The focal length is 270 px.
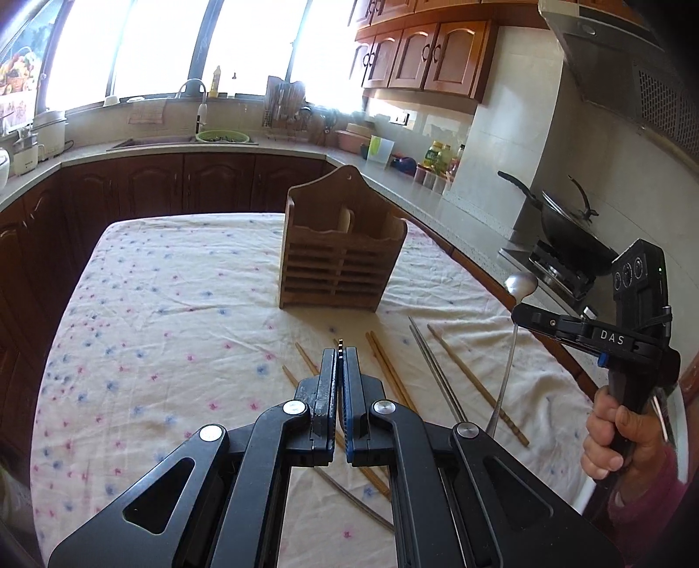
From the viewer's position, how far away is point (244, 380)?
0.25 meters

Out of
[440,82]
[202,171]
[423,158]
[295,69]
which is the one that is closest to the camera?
[440,82]

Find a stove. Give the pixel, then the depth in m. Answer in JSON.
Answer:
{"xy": [559, 275], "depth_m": 0.577}

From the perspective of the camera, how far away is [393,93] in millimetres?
1310

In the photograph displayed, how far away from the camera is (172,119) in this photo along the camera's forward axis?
1207 millimetres

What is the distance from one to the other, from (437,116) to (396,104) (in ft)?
1.47

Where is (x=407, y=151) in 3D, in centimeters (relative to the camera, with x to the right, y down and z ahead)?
(44.5, -84.5, 150.1)

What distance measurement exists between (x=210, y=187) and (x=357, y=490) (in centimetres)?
132.6

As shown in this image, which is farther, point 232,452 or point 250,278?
point 250,278

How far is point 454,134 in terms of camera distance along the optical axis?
3.784 feet

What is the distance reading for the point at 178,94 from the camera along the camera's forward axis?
112.4cm

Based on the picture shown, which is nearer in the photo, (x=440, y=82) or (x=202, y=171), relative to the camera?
(x=440, y=82)

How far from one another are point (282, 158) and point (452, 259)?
986 mm

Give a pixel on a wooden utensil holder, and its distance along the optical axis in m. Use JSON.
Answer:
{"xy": [341, 258], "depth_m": 0.328}

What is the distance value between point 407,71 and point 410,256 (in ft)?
3.75

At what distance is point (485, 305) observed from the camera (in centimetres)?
48.8

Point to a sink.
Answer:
(153, 141)

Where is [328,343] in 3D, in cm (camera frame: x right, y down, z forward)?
(-0.9, 6.8, 32.0)

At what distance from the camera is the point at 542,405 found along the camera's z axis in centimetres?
28.7

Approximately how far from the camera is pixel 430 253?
0.63 m

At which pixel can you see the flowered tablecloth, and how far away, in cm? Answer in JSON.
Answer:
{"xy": [166, 315], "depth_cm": 28.7}
